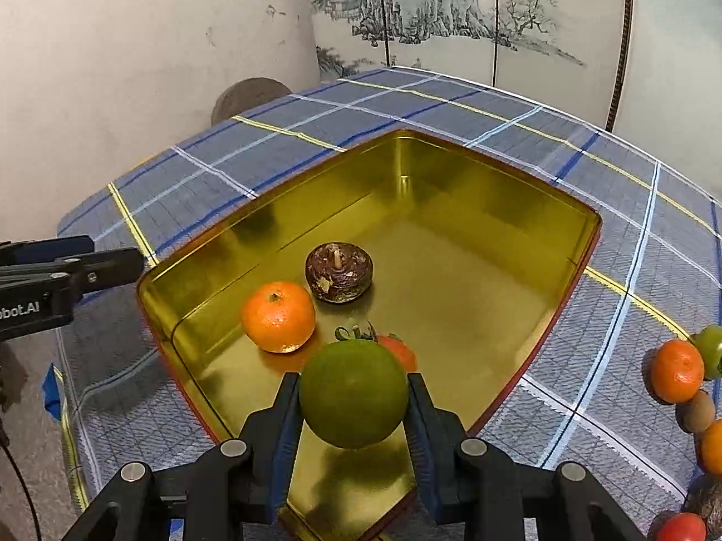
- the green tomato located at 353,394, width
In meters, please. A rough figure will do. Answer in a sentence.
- The span of the green tomato located at 353,394 from edge to edge is 0.03 meters.
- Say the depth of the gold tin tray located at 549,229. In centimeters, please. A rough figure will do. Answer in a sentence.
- From the viewpoint of this photo, the gold tin tray located at 549,229 is 21 centimeters away.
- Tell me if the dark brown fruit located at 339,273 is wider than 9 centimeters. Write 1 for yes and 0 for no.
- 0
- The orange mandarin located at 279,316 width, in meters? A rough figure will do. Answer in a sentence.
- The span of the orange mandarin located at 279,316 from edge to edge is 0.04 meters.
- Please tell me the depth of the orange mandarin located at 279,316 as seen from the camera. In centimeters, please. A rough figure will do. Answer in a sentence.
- Looking through the camera, the orange mandarin located at 279,316 is about 17 centimeters away.
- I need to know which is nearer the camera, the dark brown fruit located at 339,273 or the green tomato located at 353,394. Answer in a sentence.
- Out of the dark brown fruit located at 339,273 and the green tomato located at 353,394, closest to the camera is the green tomato.
